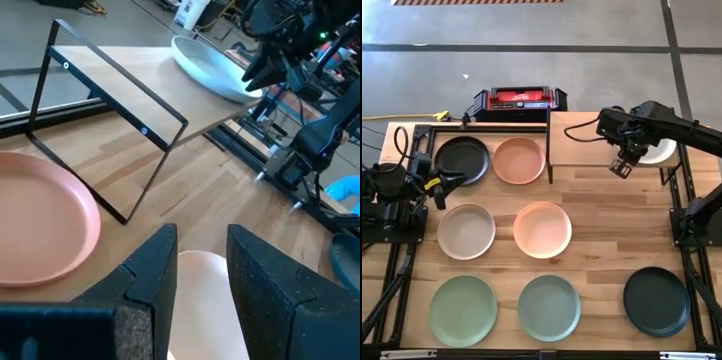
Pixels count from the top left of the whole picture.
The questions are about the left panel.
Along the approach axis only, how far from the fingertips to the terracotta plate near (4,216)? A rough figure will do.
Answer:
About 23 centimeters
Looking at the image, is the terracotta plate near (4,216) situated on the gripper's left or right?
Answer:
Left
